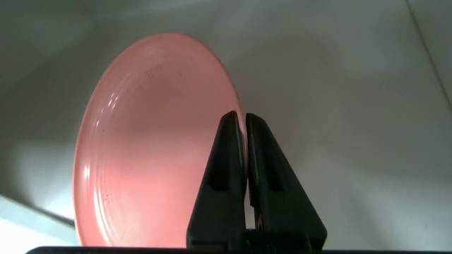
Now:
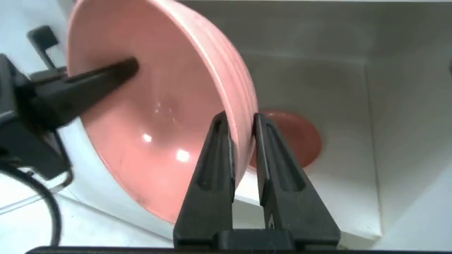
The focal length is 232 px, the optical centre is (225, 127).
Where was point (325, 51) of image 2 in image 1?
out of view
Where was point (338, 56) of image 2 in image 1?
out of view
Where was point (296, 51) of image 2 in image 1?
out of view
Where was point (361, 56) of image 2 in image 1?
out of view
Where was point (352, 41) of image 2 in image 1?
out of view
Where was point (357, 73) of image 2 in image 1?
out of view
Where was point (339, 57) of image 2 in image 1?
out of view
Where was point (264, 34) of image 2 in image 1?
out of view
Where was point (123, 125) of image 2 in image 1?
out of view
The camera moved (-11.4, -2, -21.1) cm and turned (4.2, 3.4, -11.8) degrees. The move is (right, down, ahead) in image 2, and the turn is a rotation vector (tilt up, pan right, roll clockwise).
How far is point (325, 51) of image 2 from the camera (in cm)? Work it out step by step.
Same point in image 1: out of view, so can't triangulate
Depth by eye ~ 64.8 cm
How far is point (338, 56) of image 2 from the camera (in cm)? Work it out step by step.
Same point in image 1: out of view, so can't triangulate
Depth by eye ~ 64.3 cm
